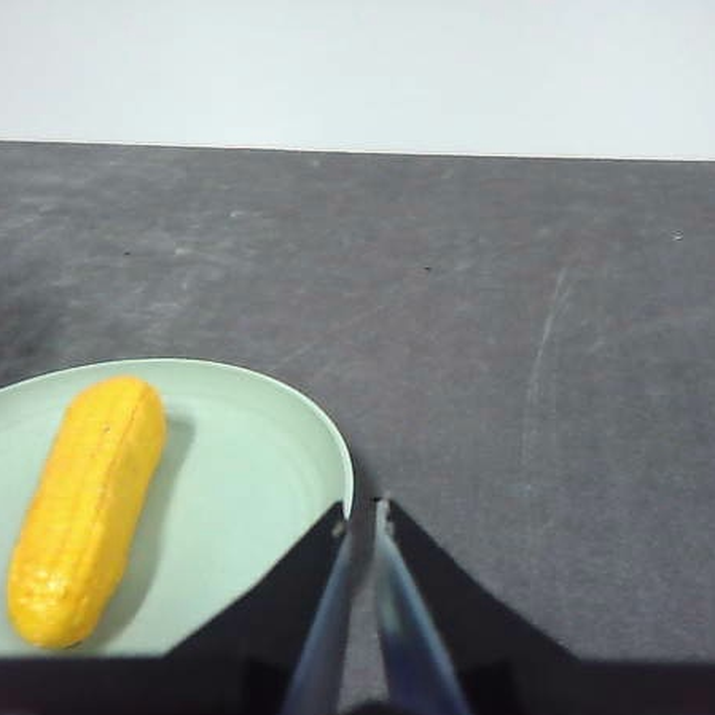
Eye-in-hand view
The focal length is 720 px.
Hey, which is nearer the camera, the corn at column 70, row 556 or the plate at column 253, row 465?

corn

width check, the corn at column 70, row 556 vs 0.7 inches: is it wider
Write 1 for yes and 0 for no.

1

